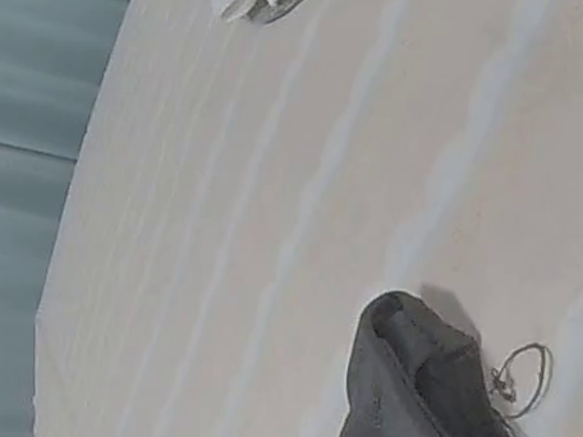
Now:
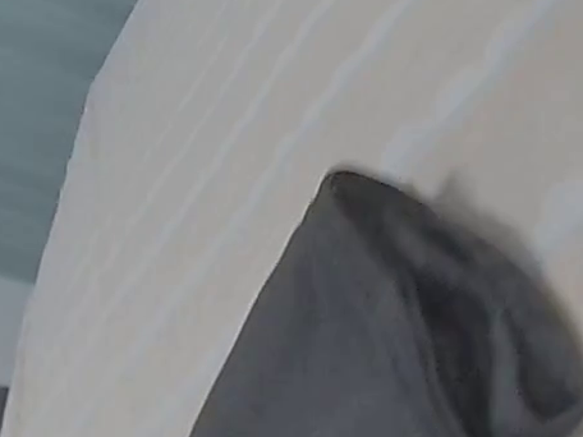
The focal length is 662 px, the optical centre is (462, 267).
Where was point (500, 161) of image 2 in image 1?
[536, 216]
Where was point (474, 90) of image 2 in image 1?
[473, 156]
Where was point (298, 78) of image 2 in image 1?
[258, 224]
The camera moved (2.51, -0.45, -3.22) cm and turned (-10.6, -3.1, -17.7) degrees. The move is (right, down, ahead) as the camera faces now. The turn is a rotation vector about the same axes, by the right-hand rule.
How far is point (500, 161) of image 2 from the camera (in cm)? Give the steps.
Same point in image 1: (536, 216)
Lens distortion: small
With the camera's turn undone = (536, 216) rotated by (10.6, 3.1, 17.7) degrees = (606, 123)
Parallax in x = 606 - 500 = 106 px
Pixels from centre = 606 - 462 = 144 px
Depth = (focal length * move right - pixels from centre * move ahead) / parallax = (662 * 2.51 - 144 * (-3.22)) / 106 = (1661.62 - (-463.68)) / 106 = 2125.3 / 106 = 20.1 cm
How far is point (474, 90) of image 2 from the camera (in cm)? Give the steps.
Same point in image 1: (473, 156)
Lens distortion: small
With the camera's turn undone = (473, 156) rotated by (10.6, 3.1, 17.7) degrees = (564, 41)
Parallax in x = 564 - 474 = 90 px
Pixels from centre = 564 - 462 = 102 px
Depth = (focal length * move right - pixels from centre * move ahead) / parallax = (662 * 2.51 - 102 * (-3.22)) / 90 = (1661.62 - (-328.44)) / 90 = 1990.06 / 90 = 22.1 cm
